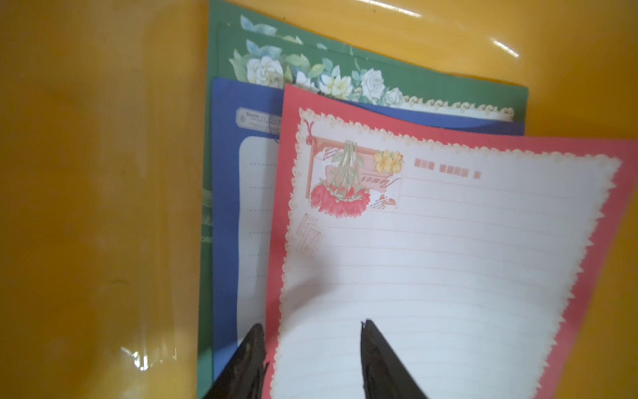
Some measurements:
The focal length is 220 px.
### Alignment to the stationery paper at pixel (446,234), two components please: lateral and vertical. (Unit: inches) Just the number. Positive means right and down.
[+2.7, -0.9]

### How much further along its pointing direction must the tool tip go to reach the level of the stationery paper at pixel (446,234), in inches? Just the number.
1.3

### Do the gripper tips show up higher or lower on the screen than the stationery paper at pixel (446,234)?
lower

